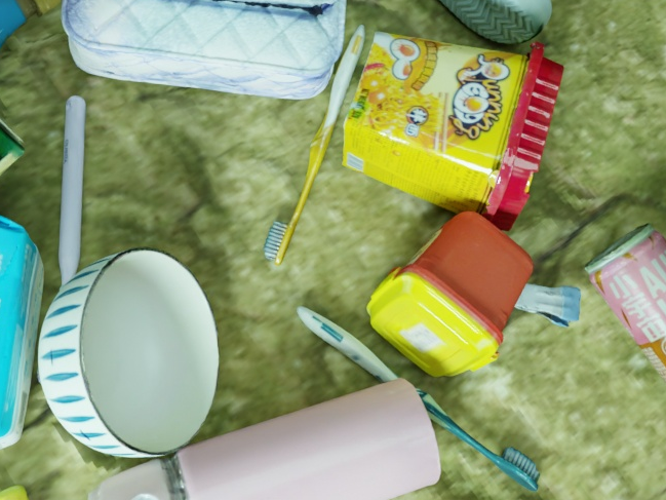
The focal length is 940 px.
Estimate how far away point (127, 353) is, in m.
0.515
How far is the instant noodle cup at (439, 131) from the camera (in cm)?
63.1
